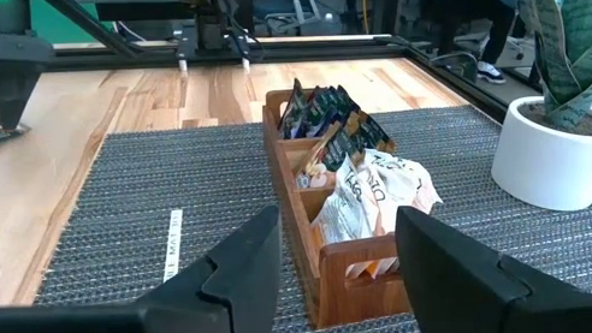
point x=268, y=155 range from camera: 40.7 centimeters
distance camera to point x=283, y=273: 28.6 centimeters
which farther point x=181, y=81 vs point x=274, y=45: point x=274, y=45
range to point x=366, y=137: 32.1 centimeters
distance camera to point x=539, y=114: 35.9 centimeters
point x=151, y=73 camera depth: 66.6 centimeters
